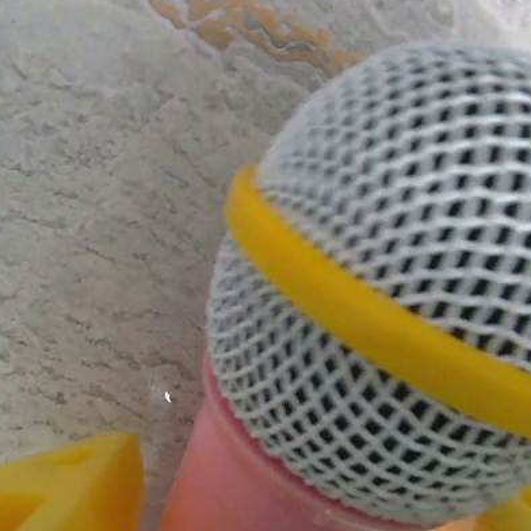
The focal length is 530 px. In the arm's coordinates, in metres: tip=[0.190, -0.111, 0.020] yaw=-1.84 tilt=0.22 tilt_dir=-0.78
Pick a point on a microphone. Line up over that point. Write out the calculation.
Microphone: pixel (436, 305)
Spot straight below the gripper: (283, 462)
Offset right in the picture ≈ 0.011 m
Offset up in the picture ≈ 0.040 m
Picture right, in the arm's axes = (cos(yaw), sin(yaw)) = (cos(-1.84), sin(-1.84)) = (-0.266, -0.964)
Picture up, in the arm's axes = (-sin(yaw), cos(yaw)) = (0.964, -0.266)
Move = offset right · picture right + offset up · picture up = 0.011 · (-0.266, -0.964) + 0.040 · (0.964, -0.266) = (0.036, -0.021) m
New position = tip + move = (0.190, -0.111) + (0.036, -0.021) = (0.226, -0.132) m
Distance to move = √(0.036² + (-0.021)²) = 0.042 m
Lined up to begin with (within 0.02 m)? 0.042 ≥ 0.02, so no
